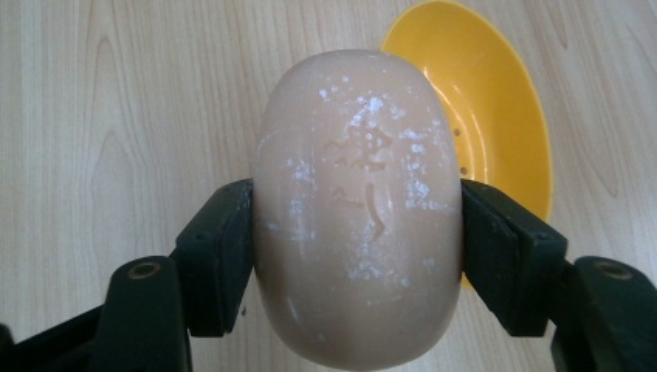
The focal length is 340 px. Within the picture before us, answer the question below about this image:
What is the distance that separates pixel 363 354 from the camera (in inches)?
3.03

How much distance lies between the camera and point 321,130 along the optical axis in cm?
8.0

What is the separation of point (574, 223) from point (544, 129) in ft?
0.268

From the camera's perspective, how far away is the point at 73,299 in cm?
17.2

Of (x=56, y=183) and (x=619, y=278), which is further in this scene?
(x=56, y=183)

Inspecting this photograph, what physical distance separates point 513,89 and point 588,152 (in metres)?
0.088

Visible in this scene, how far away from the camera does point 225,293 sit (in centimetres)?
6.9

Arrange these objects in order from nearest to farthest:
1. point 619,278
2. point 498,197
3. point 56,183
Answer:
point 619,278 < point 498,197 < point 56,183

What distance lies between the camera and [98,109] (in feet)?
0.621

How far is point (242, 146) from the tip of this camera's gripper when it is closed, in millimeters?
100

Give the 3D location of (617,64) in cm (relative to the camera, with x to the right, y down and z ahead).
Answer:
(18.1, -7.6, 21.0)

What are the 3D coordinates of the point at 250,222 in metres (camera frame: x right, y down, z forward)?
(-0.020, 0.010, 0.087)

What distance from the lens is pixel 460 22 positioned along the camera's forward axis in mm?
152

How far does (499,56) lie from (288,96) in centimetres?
11.5

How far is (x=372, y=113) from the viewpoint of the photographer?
0.081m

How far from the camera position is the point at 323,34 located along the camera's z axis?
20.5 centimetres

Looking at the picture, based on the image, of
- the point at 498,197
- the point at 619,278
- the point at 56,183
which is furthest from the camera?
the point at 56,183

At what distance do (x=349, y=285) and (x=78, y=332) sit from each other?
5.3 centimetres

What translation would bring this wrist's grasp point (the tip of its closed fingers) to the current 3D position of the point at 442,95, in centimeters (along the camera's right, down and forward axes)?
(4.7, -5.1, 5.3)

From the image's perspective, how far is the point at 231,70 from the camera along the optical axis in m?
0.197

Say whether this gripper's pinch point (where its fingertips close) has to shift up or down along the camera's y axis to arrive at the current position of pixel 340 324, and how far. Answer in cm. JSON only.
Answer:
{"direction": "down", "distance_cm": 2.5}

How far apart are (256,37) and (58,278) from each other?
17.0 centimetres

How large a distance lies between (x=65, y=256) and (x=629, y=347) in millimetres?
221

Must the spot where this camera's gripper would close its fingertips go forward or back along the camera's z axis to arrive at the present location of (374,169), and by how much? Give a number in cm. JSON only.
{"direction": "back", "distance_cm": 3.5}

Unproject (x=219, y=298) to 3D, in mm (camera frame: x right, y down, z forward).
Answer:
(-22, 23, 68)

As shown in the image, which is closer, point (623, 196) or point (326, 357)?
point (326, 357)

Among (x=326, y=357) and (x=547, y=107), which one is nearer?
(x=326, y=357)
